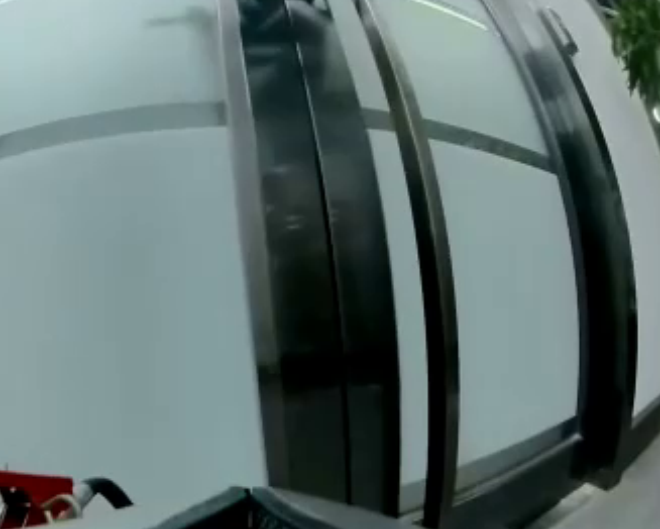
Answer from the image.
> What is the depth value of the point at <434, 293>? Use centimeters.
41.9cm.
> Give the depth of the point at <404, 414> relative to the camera. Use centimeters.
45.6cm.
> What's the z-distance of the point at <212, 150> from the camera? Use centimeters.
42.7cm.
> What is the depth value of the point at <432, 435>? Use centimeters.
39.5cm.
> What's the camera's distance to the point at <144, 348>? Use centimeters.
33.1cm.
> Which of these two is further from the camera: the point at <370, 412>, the point at <21, 318>?
The point at <370, 412>.
